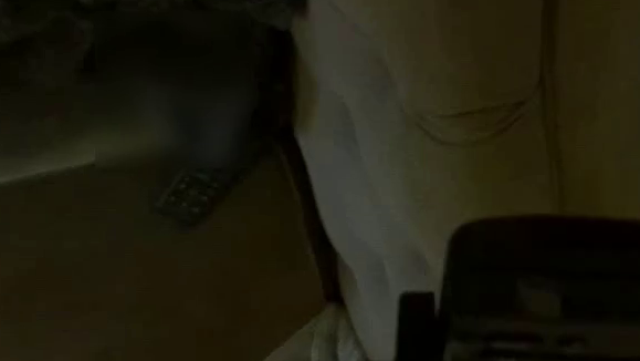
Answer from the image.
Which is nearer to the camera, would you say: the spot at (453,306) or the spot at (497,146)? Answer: The spot at (453,306)
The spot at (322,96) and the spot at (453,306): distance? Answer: 0.495 m
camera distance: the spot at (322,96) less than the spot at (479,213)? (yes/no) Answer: No
